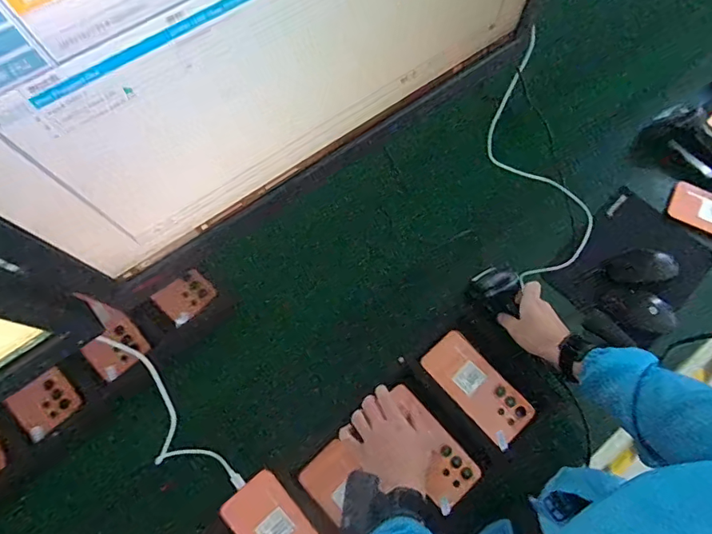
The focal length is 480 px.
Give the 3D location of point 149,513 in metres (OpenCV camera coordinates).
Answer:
(-0.268, 0.324, 0.664)

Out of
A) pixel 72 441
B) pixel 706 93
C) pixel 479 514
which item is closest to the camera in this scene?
pixel 479 514

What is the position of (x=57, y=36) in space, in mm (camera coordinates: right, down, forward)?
(-102, -79, 177)

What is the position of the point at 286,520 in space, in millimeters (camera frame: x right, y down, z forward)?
(-88, 327, 636)

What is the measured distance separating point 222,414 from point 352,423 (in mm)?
224

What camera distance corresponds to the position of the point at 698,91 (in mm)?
815

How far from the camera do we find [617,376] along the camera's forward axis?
506 mm

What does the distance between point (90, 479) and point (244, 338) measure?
0.265m

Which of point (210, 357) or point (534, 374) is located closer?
point (534, 374)

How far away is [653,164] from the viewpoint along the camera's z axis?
82.6cm

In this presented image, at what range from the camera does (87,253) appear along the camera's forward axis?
279mm

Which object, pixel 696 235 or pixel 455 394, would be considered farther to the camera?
pixel 696 235

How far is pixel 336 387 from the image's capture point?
0.759 meters

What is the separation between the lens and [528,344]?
63.5cm

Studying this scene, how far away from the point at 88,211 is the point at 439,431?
0.555 metres

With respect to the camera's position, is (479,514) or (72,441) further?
(72,441)

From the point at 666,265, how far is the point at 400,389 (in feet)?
1.492

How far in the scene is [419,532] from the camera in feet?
1.606

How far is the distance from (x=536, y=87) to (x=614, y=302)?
40.8 centimetres

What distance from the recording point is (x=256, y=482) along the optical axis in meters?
0.648

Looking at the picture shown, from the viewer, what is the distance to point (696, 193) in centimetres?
77.4

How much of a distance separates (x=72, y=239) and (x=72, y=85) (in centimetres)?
9.5

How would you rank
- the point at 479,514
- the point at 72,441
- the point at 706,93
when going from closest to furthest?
the point at 479,514 < the point at 72,441 < the point at 706,93
